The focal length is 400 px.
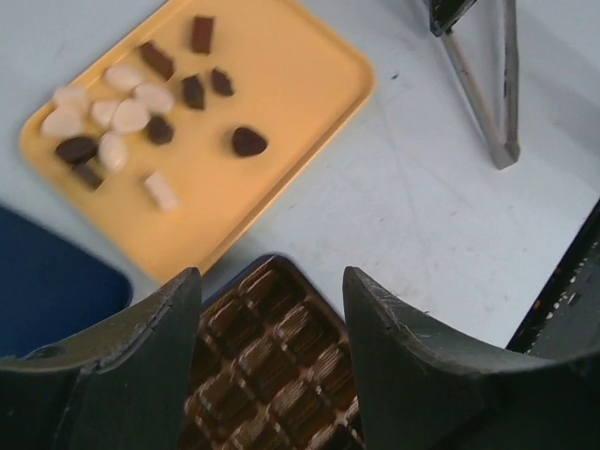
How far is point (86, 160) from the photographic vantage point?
36.0cm

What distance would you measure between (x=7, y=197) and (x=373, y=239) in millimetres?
345

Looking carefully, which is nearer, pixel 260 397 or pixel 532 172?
pixel 260 397

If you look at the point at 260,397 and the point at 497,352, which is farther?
the point at 260,397

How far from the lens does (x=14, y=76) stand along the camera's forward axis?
14.90 inches

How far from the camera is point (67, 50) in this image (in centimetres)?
39.2

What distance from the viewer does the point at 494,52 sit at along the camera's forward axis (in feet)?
1.530

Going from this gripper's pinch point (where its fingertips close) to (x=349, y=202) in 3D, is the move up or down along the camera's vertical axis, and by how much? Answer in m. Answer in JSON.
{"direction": "up", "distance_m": 0.040}

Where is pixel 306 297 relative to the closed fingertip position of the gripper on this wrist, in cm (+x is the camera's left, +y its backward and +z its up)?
(-1.5, -17.7, -4.1)

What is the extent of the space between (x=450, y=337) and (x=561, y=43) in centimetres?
53.7

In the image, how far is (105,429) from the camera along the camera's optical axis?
6.3 cm

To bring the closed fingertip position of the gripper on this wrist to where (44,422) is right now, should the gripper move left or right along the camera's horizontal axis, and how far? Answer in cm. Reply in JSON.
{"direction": "left", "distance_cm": 2.3}

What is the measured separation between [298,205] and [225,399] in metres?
0.185

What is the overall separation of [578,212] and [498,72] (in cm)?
17.4

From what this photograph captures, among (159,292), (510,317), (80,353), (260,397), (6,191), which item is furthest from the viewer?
(510,317)

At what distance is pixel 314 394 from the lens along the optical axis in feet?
1.057

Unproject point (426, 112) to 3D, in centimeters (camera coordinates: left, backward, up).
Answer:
(-13.4, -43.7, 12.0)

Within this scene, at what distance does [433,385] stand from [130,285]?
1.099 ft

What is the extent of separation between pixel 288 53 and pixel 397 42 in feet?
0.407

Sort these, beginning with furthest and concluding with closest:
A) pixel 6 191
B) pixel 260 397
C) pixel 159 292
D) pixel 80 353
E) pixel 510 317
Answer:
pixel 510 317
pixel 6 191
pixel 260 397
pixel 159 292
pixel 80 353

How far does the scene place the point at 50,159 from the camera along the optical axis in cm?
35.7

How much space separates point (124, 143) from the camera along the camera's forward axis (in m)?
0.371

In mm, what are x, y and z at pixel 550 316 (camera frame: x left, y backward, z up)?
(-244, -405, -89)

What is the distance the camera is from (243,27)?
424 millimetres

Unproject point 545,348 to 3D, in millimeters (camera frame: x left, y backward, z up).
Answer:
(-235, -397, -118)

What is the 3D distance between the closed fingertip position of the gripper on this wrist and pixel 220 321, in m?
0.196

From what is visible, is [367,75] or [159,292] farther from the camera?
[367,75]
